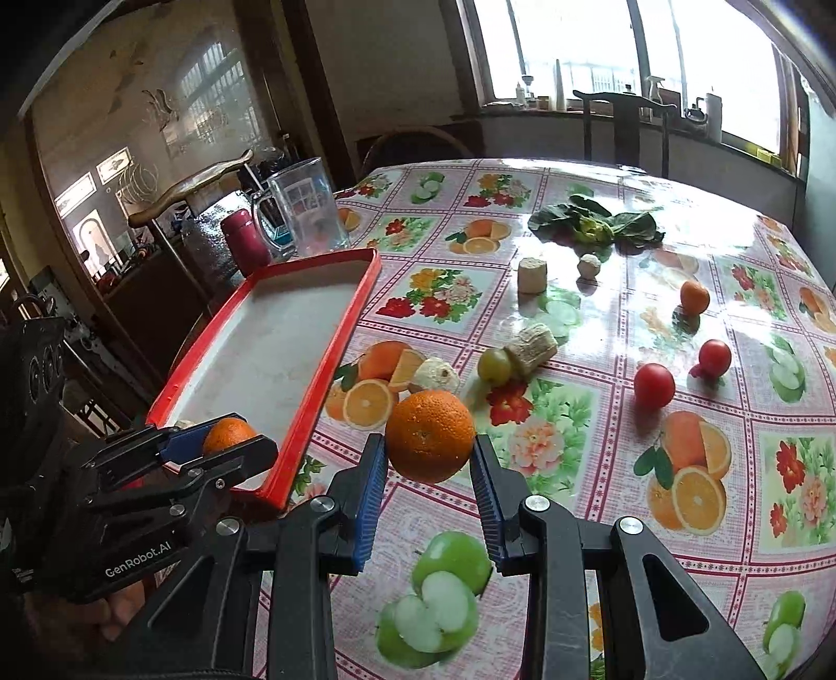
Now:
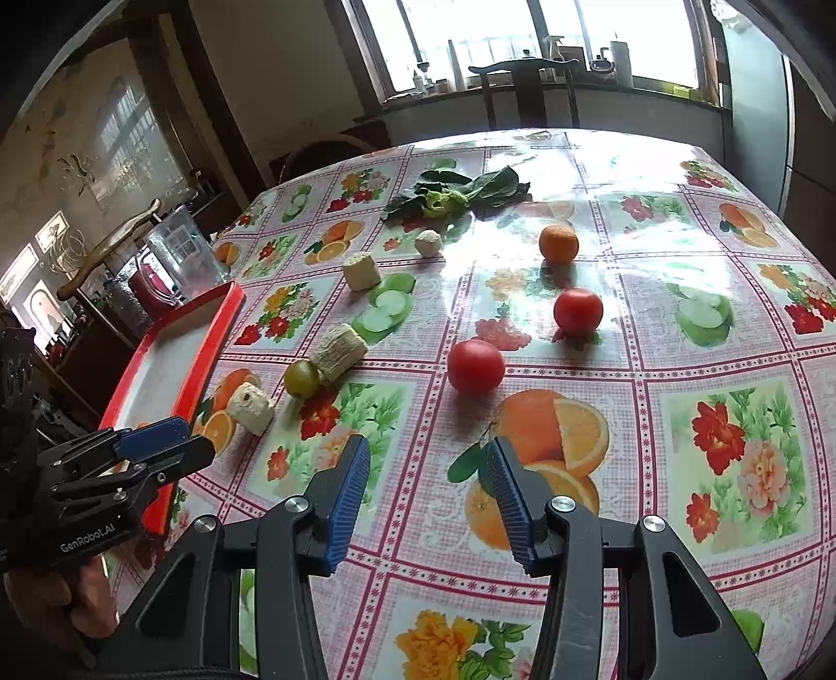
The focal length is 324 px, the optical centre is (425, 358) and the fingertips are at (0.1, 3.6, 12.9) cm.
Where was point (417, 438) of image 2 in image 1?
[608, 437]
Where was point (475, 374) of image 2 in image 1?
[658, 393]
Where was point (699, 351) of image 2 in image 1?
[783, 404]
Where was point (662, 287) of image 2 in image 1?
[762, 350]
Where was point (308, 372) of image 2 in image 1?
[507, 361]
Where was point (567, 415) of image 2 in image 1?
[707, 434]
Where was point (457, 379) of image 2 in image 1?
[644, 394]
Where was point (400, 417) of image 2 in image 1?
[592, 417]
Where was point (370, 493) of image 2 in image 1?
[572, 480]
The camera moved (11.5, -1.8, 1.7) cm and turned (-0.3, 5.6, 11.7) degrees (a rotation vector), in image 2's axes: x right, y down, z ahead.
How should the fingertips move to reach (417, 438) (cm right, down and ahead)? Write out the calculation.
Match in image 1: (608, 437)
Lens distortion: too large to triangulate
Depth by eye ≈ 18.0 cm
Right of the camera ≈ -0.4 cm
Down from the camera ≈ 4.6 cm
Offset = (right, down, depth) − fingertips = (-0.4, 4.6, 18.0) − (0.1, 3.6, 12.9) = (-0.5, 1.0, 5.1) cm
Between the fingers? no
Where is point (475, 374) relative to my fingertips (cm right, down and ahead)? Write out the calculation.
Match in image 1: (658, 393)
Lens distortion: too large to triangulate
Depth by eye ≈ 17.2 cm
Right of the camera = (x − centre x) × depth / focal length = (475 − 425) × 17.2 / 324 = 2.7 cm
Down from the camera = (y − centre y) × depth / focal length = (374 − 358) × 17.2 / 324 = 0.8 cm
Offset = (right, down, depth) − fingertips = (2.7, 0.8, 17.2) − (0.1, 3.6, 12.9) = (2.6, -2.8, 4.3) cm
Between the fingers? no
